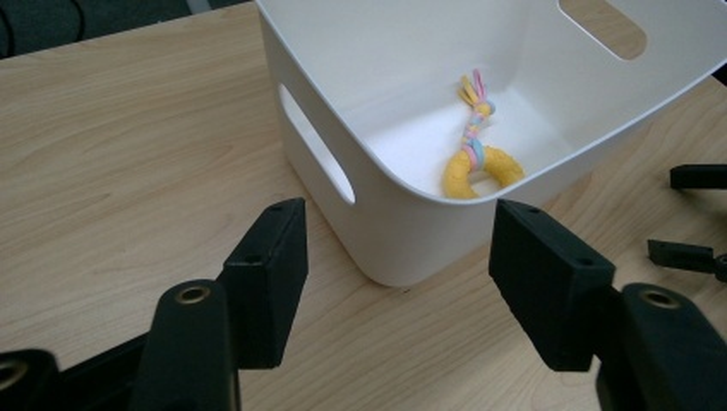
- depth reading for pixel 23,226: 10.4 inches
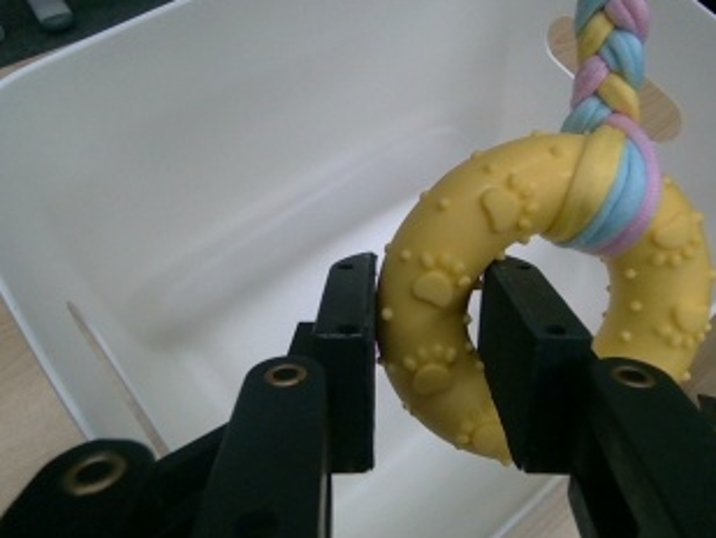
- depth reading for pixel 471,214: 3.5 inches
